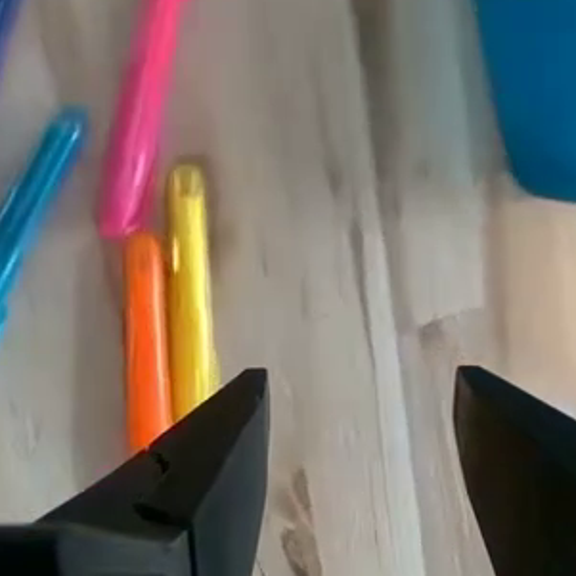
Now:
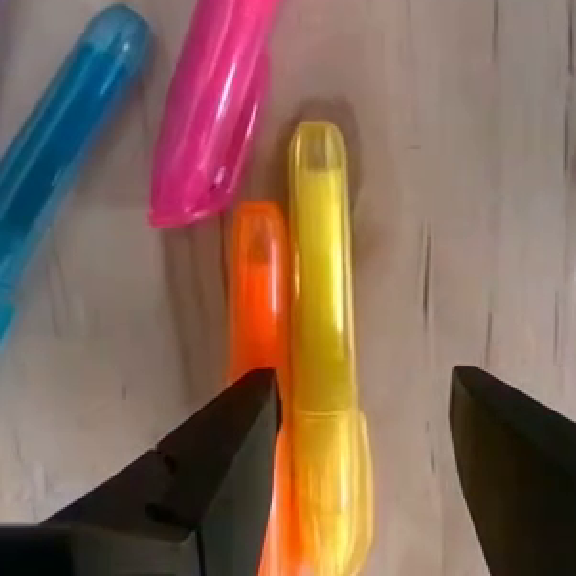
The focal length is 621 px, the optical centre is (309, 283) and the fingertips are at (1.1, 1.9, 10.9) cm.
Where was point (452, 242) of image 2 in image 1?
[273, 231]
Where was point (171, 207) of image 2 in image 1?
[111, 226]
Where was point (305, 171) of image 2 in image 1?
[180, 197]
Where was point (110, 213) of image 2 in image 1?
[63, 236]
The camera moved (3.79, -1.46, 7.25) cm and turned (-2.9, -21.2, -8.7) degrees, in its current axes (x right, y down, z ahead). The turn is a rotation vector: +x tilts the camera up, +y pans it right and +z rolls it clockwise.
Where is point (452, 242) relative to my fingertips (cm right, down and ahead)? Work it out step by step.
Same point in image 1: (273, 231)
Lens distortion: small
Corrected for the turn = (273, 231) rotated by (2.9, 21.2, 8.7) degrees = (521, 209)
Shift in x = 521 − 452 = 69 px
Pixels from centre = 521 − 309 = 212 px
Depth = (focal length × move right − pixels from centre × move ahead) ÷ shift = (621 × 3.79 − 212 × 7.25) ÷ 69 = (2353.59 − 1537) ÷ 69 = 816.59 ÷ 69 = 11.8 cm
Right of the camera = (x − centre x) × depth ÷ focal length = (452 − 309) × 11.8 ÷ 621 = 2.7 cm
Down from the camera = (y − centre y) × depth ÷ focal length = (242 − 283) × 11.8 ÷ 621 = -0.8 cm
From the fingertips = (right, down, depth) − fingertips = (2.7, -0.8, 11.8) − (1.1, 1.9, 10.9) = (1.6, -2.7, 0.9) cm
Is that point where the fingertips would close? no
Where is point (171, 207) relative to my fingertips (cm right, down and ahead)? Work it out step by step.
Same point in image 1: (111, 226)
Lens distortion: small
Corrected for the turn = (111, 226) rotated by (2.9, 21.2, 8.7) degrees = (359, 186)
Shift in x = 359 − 171 = 188 px
Pixels from centre = 359 − 309 = 50 px
Depth = (focal length × move right − pixels from centre × move ahead) ÷ shift = (621 × 3.79 − 50 × 7.25) ÷ 188 = (2353.59 − 362.5) ÷ 188 = 1991.09 ÷ 188 = 10.6 cm
Right of the camera = (x − centre x) × depth ÷ focal length = (171 − 309) × 10.6 ÷ 621 = -2.4 cm
Down from the camera = (y − centre y) × depth ÷ focal length = (207 − 283) × 10.6 ÷ 621 = -1.3 cm
From the fingertips = (right, down, depth) − fingertips = (-2.4, -1.3, 10.6) − (1.1, 1.9, 10.9) = (-3.5, -3.2, -0.3) cm
Is that point where the fingertips would close? no
